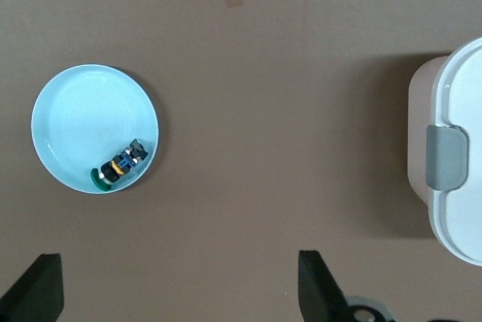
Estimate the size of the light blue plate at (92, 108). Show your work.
Actual span ≈ 18.2 cm
Edge pixels: (94, 65), (94, 193)
Apparent span = 193 − 65 = 128 px
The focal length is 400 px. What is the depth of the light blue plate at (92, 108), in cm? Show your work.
Depth = focal length × actual span / apparent span = 400 × 18.2 / 128 = 56.9 cm
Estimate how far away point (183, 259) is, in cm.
58.9
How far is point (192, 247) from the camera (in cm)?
58.5
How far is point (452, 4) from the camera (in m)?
0.509
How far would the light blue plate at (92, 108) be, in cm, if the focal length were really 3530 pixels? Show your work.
Depth = focal length × actual span / apparent span = 3530 × 18.2 / 128 = 501.9 cm
